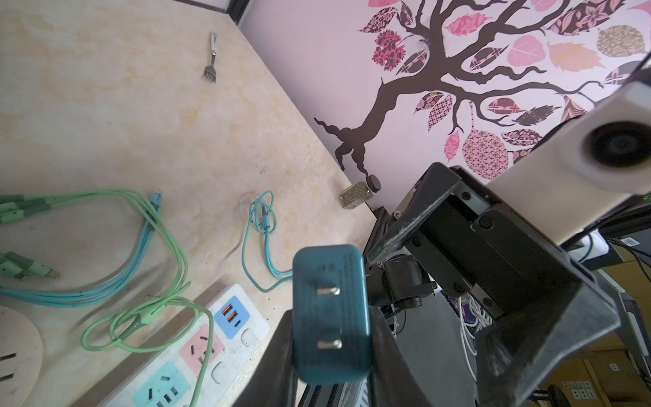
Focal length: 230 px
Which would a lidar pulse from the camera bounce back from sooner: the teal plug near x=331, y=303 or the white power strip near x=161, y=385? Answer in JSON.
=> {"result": "the teal plug"}
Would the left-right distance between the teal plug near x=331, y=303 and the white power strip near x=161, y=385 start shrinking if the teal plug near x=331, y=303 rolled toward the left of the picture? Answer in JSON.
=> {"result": "yes"}
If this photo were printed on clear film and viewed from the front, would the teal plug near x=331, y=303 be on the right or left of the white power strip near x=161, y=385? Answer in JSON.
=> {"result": "right"}
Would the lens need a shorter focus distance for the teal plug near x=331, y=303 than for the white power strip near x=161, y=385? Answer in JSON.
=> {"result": "yes"}
